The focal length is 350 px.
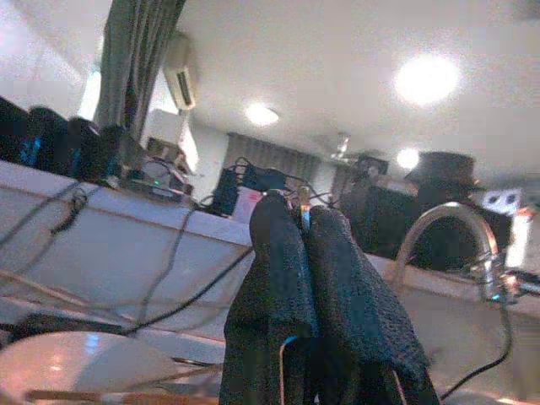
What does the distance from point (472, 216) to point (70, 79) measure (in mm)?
1142

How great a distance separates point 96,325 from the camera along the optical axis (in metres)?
0.487

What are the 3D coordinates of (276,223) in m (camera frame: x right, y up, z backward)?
(0.001, -0.005, -0.078)

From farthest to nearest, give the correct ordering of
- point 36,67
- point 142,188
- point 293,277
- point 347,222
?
point 36,67 → point 142,188 → point 347,222 → point 293,277

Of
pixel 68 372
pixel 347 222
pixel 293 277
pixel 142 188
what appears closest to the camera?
pixel 293 277

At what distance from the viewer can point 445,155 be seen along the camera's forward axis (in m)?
0.763

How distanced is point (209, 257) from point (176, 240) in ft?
0.192

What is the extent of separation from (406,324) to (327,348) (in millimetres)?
16

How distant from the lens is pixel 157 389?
31.4 cm

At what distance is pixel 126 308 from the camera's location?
51.0 centimetres

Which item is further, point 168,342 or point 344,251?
point 168,342

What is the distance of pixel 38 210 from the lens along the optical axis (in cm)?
50.5

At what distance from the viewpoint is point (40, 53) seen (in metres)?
0.883

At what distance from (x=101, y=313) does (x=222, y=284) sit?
0.183 m

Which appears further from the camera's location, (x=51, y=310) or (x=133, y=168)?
(x=133, y=168)

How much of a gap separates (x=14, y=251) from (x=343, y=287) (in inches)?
23.14

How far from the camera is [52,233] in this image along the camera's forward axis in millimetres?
451

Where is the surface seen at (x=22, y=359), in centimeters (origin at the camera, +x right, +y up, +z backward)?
(-23.3, -14.9, -31.5)

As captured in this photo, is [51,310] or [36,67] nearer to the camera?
[51,310]

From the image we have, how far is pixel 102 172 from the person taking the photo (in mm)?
560

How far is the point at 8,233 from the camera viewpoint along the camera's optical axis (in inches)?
19.58

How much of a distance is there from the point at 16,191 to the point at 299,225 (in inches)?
22.47

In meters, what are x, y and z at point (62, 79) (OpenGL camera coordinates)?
(-0.619, 0.363, -1.000)
